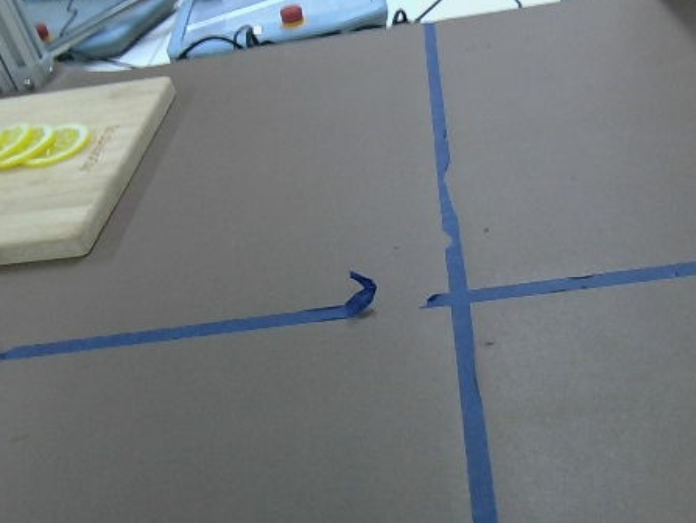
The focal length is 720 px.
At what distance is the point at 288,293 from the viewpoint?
41.7 centimetres

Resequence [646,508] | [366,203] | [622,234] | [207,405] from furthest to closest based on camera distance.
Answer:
[366,203]
[622,234]
[207,405]
[646,508]

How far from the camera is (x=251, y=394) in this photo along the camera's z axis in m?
0.36

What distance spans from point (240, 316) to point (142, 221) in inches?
5.54

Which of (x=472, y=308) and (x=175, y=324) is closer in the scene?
(x=472, y=308)

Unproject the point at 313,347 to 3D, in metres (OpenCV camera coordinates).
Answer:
(-0.018, 0.045, 0.378)

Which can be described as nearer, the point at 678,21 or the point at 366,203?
the point at 366,203

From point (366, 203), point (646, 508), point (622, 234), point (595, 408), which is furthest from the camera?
point (366, 203)

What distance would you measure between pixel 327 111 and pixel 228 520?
370 mm

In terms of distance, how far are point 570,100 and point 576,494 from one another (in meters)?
0.34

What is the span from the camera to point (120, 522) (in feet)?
1.03

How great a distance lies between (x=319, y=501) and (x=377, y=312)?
119mm

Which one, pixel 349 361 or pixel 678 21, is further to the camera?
pixel 678 21

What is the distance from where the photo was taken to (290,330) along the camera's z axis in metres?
0.39

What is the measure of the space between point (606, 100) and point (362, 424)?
1.079 ft

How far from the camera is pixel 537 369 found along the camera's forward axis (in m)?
0.34

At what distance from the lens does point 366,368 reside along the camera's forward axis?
0.36m

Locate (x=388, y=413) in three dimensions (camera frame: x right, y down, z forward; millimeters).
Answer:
(19, 71, 333)

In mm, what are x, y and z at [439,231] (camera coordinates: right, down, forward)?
(56, -18, 437)

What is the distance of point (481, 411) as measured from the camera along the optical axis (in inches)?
12.71

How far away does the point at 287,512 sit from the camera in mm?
301

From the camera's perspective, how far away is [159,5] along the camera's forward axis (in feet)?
3.77

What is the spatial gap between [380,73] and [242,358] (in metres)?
0.34
